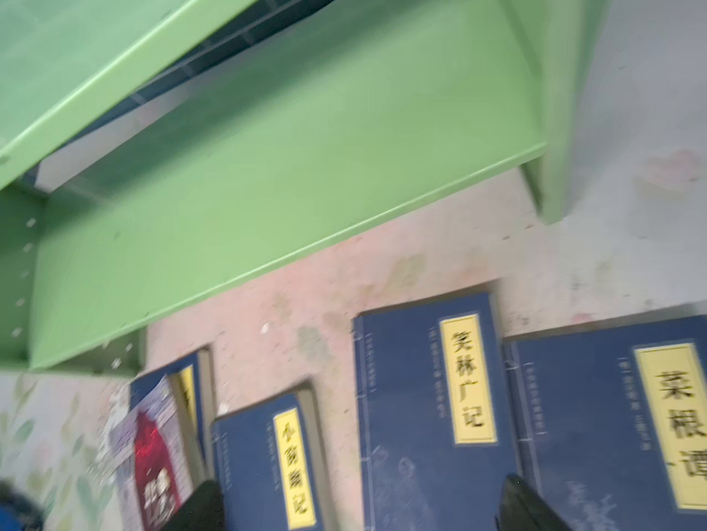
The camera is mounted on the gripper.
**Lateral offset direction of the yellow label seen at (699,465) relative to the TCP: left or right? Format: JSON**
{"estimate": "right"}

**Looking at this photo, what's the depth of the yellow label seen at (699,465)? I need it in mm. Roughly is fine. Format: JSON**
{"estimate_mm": 230}

